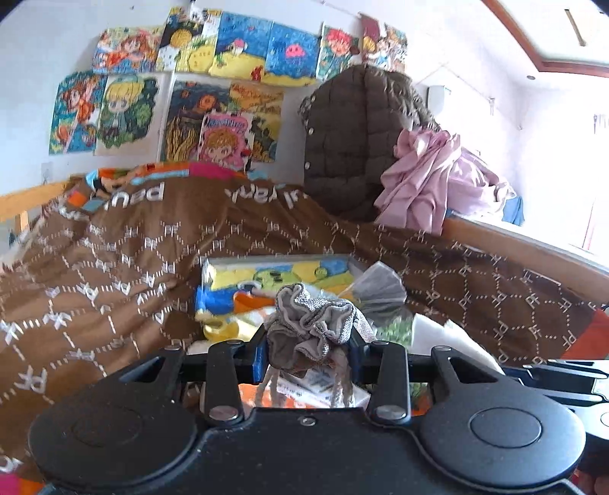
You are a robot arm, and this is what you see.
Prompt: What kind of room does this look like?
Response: It looks like a bedroom.

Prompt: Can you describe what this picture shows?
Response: A black gripper holds a grey drawstring pouch above a box of assorted items, with a brown patterned cover, a dark padded jacket, a pink garment and bright cartoon-style pictures behind it.

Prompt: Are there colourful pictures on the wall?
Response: Yes, several colourful pictures are on the wall.

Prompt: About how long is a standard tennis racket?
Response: About 69 cm

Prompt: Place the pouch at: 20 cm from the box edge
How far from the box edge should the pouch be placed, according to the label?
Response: The label says 20 cm.

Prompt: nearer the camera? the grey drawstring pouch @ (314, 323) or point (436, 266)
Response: the grey drawstring pouch @ (314, 323)

